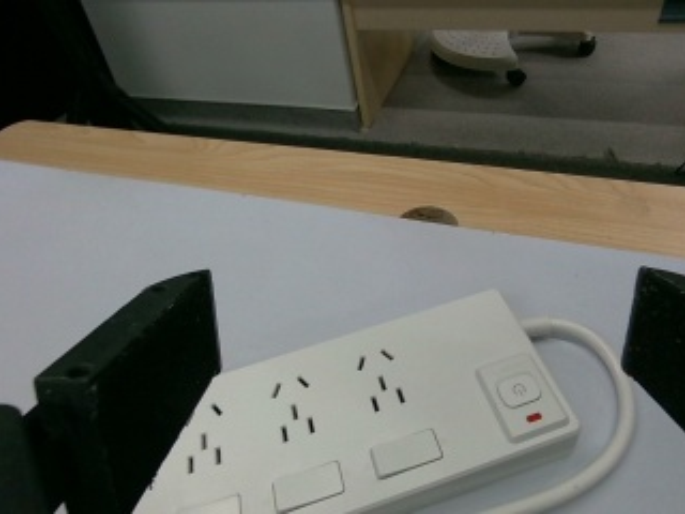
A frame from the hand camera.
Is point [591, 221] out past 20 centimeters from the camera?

Yes.

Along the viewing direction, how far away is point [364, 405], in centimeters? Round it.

It's 22 centimeters away.

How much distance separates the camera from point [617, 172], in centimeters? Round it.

Maybe 122 centimeters.

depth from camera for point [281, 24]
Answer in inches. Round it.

54 inches.

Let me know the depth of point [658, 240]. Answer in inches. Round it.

Close to 12 inches.

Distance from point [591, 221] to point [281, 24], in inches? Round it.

That's roughly 50 inches.

